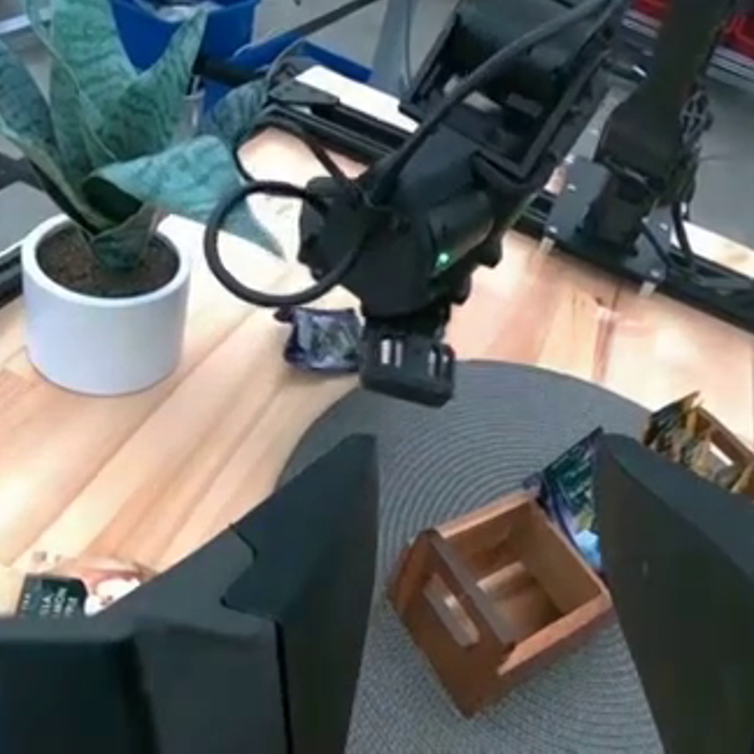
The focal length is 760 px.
Prompt: Where does the white plant pot located at [101, 338] sit, left or right, with respect to the gripper?
Response: left

Prompt: Estimate how much forward motion is left before the fingertips draw even with the white plant pot located at [101, 338].
Response: 30.9 centimeters

